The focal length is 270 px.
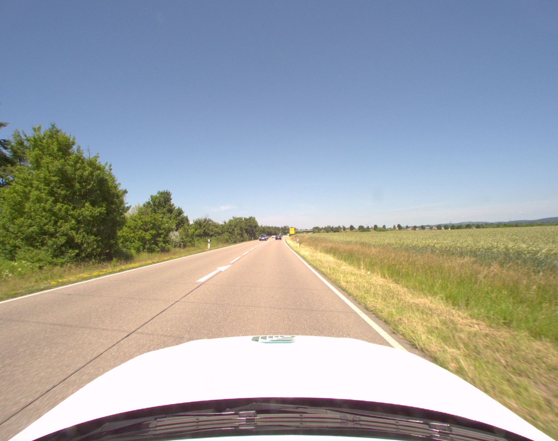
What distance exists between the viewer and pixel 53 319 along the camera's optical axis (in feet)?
15.7

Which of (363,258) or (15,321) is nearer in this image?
(15,321)

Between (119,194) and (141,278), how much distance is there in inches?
426

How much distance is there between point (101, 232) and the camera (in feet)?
49.8

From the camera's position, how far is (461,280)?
743 cm

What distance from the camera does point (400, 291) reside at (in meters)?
7.40

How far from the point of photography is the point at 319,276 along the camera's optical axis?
9838 millimetres

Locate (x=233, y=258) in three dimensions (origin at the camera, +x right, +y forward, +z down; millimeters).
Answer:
(-3064, 17849, 2505)

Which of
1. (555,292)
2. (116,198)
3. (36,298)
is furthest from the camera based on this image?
(116,198)

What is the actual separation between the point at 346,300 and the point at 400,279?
3569mm

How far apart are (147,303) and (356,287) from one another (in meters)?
5.32

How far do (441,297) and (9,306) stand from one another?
9849 millimetres

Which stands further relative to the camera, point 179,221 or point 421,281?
point 179,221

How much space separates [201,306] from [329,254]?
15.7m

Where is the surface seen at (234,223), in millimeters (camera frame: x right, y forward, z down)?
(-10604, 63292, 803)

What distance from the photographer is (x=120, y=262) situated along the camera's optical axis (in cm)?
1508

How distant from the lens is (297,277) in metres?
9.52

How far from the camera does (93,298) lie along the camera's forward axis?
6.40 m

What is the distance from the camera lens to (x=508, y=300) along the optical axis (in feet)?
19.5

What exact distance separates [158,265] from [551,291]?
14095mm

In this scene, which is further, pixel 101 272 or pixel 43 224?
pixel 43 224

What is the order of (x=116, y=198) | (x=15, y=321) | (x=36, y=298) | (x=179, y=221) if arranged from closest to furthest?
(x=15, y=321), (x=36, y=298), (x=116, y=198), (x=179, y=221)

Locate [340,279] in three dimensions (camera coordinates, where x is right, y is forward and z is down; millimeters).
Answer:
(1927, 8567, 1857)
